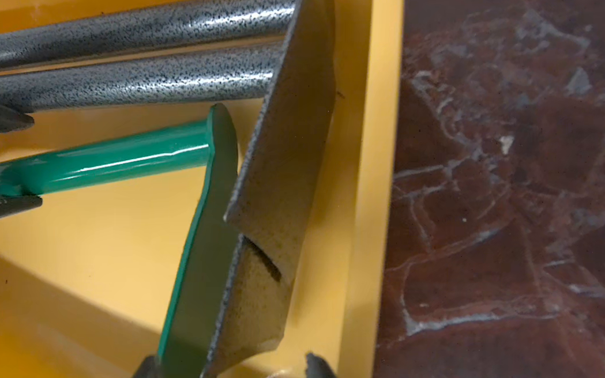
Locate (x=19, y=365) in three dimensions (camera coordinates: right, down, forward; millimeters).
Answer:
(-179, 104, 227)

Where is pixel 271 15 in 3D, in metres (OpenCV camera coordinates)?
(-0.014, -0.070, 0.162)

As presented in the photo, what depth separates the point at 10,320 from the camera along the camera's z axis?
0.261 metres

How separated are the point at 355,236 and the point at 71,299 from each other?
224 mm

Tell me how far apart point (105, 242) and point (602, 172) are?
24.4cm

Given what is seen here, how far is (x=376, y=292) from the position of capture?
0.345 ft

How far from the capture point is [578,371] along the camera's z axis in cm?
15.2

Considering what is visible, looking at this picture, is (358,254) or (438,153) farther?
(438,153)

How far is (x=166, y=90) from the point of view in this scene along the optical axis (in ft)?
0.551

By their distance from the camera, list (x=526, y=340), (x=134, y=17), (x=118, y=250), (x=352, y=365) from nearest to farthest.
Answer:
(x=352, y=365)
(x=526, y=340)
(x=134, y=17)
(x=118, y=250)

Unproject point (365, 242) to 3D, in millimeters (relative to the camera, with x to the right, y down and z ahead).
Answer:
(15, 12, 106)

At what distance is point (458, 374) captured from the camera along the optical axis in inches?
6.44

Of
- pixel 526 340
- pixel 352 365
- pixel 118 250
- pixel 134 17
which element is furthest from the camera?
pixel 118 250

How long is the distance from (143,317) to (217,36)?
0.152 metres

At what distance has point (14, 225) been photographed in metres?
0.278

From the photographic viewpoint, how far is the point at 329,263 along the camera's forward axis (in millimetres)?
182

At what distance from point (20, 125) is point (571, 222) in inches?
10.26

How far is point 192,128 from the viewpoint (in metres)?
0.177

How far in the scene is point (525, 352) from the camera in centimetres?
15.7

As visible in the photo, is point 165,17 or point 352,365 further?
point 165,17

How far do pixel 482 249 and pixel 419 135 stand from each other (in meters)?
0.047

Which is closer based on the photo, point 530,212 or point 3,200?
point 530,212

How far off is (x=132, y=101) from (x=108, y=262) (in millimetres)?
109
